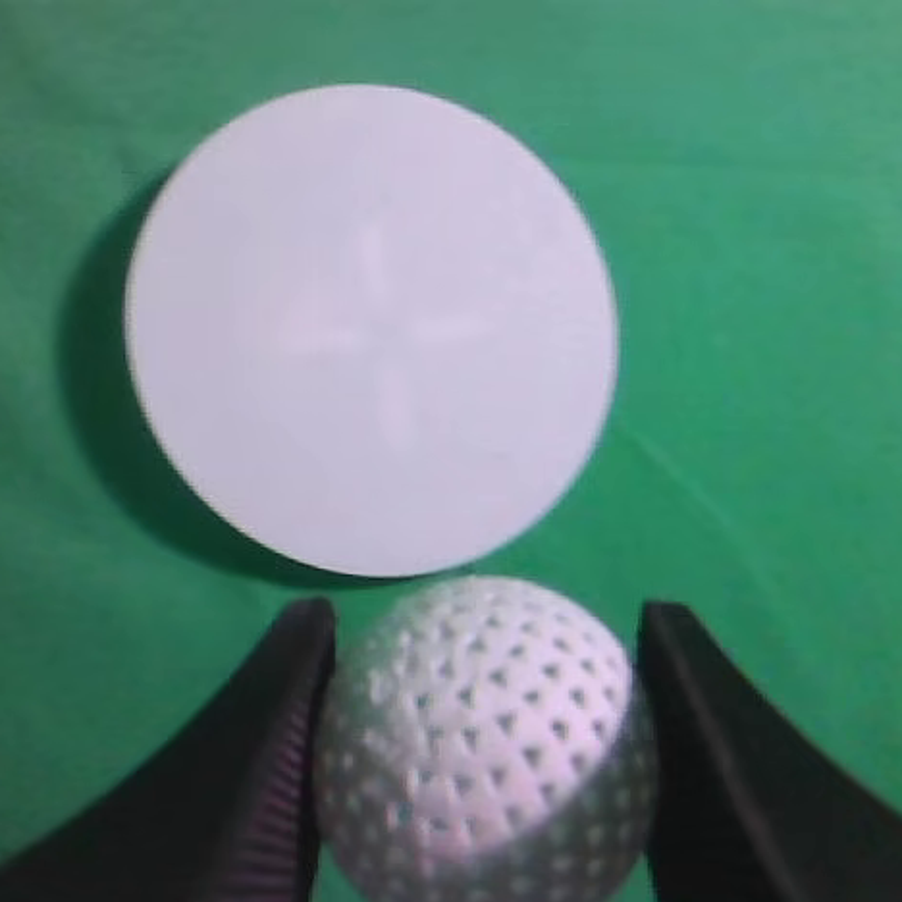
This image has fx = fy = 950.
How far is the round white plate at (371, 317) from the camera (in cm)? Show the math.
Physical size ≈ 12.5 cm
Edges: (194, 152), (549, 508)
Apparent size = sqrt((549 - 194)^2 + (508 - 152)^2) = 503 px
Distance from the camera = focal length * physical size / apparent size = 950 * 12.5 / 503 = 23.6 cm
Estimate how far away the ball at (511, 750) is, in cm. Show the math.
Physical size ≈ 3.5 cm
Edges: (317, 750), (654, 750)
Apparent size = 654 - 317 = 337 px
Distance from the camera = focal length * physical size / apparent size = 950 * 3.5 / 337 = 9.9 cm
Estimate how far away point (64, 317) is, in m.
0.245
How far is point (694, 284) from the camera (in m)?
0.253
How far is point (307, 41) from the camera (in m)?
0.250
